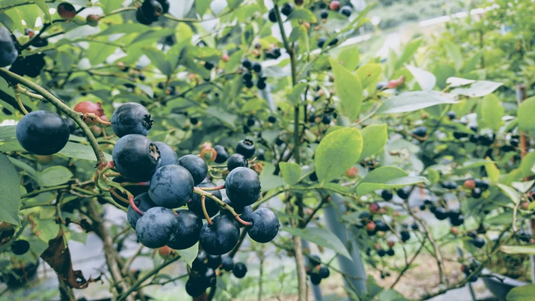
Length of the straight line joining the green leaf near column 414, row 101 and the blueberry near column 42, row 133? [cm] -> Roughly 17.3 cm
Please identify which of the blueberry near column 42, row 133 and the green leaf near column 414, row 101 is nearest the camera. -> The blueberry
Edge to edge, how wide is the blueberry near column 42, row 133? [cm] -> Roughly 1.6 cm
